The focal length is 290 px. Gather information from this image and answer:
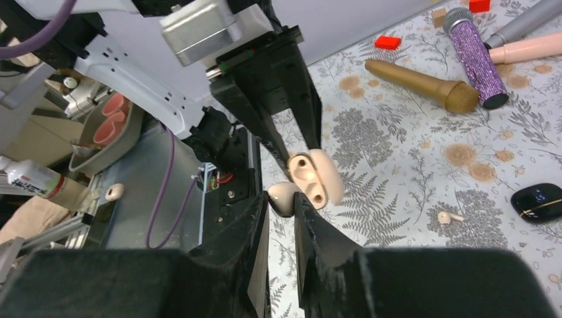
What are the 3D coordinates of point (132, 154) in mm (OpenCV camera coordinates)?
(-463, -23, 875)

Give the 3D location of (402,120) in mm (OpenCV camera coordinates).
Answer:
(213, -75, 511)

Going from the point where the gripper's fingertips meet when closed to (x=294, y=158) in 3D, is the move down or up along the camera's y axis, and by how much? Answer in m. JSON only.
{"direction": "up", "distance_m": 0.021}

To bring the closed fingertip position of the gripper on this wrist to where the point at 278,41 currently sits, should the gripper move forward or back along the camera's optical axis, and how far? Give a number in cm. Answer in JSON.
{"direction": "forward", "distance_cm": 5.5}

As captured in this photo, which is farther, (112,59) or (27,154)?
(27,154)

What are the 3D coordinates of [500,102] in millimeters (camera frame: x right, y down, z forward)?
(330, -91, 433)

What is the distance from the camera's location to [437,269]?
0.032m

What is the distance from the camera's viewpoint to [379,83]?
584 millimetres

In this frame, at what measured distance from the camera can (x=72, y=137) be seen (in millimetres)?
2667

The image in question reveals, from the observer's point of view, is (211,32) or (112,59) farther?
(112,59)

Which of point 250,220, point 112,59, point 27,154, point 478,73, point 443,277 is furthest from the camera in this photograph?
point 27,154

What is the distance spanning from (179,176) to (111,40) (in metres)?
0.351

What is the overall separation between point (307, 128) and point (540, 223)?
0.315 meters

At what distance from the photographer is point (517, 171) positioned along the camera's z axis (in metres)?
0.383

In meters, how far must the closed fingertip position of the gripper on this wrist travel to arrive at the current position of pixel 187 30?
0.106

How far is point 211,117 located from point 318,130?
1.030 feet

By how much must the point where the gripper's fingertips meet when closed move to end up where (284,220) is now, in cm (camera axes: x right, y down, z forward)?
(0.2, 8.4, 35.6)

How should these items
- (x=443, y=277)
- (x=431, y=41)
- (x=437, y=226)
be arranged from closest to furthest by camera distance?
(x=443, y=277)
(x=437, y=226)
(x=431, y=41)

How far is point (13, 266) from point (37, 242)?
0.266ft

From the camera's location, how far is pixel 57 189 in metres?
0.758

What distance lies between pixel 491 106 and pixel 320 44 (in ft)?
1.540

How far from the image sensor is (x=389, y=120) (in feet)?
1.719

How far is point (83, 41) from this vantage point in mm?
400

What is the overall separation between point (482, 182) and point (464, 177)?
2.2 cm

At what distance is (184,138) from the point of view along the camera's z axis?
1.697 feet

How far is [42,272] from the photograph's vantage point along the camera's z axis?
0.104 feet

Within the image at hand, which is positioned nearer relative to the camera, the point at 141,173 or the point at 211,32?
the point at 211,32
